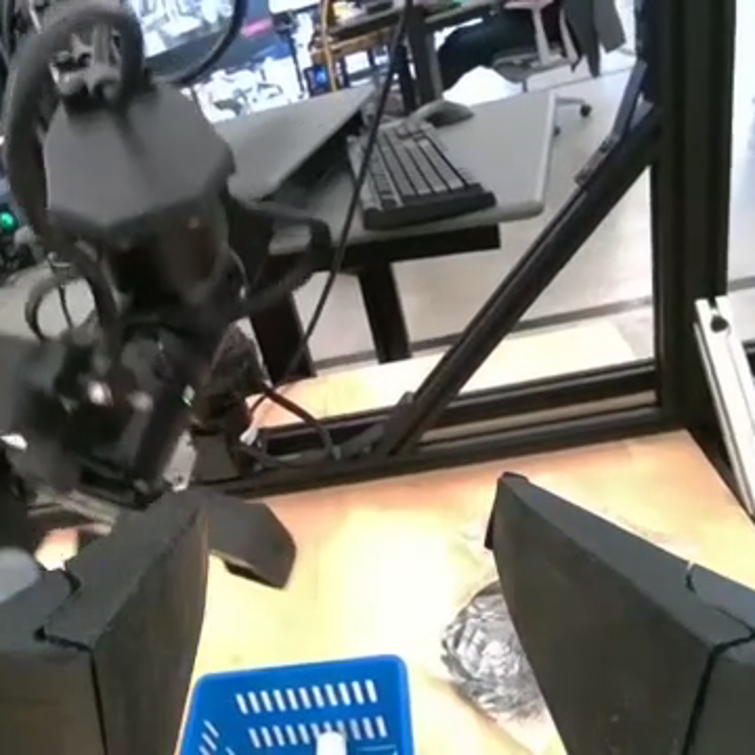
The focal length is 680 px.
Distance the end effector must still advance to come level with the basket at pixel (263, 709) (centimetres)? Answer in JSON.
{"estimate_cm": 18.1}
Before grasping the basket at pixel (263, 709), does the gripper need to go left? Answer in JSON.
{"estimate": true}
